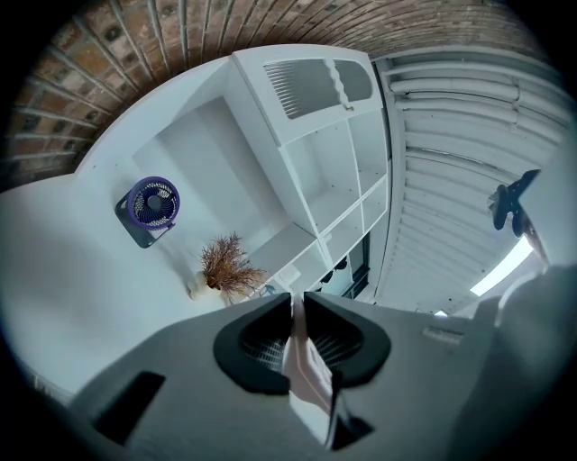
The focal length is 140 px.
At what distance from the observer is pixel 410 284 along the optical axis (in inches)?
95.22

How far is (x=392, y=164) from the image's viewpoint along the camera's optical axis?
1374 millimetres

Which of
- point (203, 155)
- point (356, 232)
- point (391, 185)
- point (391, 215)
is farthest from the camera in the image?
point (391, 215)

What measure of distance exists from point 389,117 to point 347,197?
1.354 meters

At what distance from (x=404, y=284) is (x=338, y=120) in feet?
12.435

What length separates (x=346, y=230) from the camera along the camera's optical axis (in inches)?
35.07

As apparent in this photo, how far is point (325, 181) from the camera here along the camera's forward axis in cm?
79.4

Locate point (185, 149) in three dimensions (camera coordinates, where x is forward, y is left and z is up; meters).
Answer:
(0.418, 0.427, 0.321)

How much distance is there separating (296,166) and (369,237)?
2417mm

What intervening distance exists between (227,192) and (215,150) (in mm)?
196

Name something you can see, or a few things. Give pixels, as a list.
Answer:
- calculator (306, 379)

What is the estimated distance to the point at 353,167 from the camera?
0.565 metres

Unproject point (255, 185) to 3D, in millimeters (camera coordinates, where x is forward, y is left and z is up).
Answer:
(667, 184, 223)

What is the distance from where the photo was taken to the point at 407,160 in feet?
4.244

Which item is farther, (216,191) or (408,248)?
(408,248)

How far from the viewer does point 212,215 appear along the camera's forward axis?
604mm

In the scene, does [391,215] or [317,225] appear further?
[391,215]

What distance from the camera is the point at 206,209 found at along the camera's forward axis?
1.894 feet
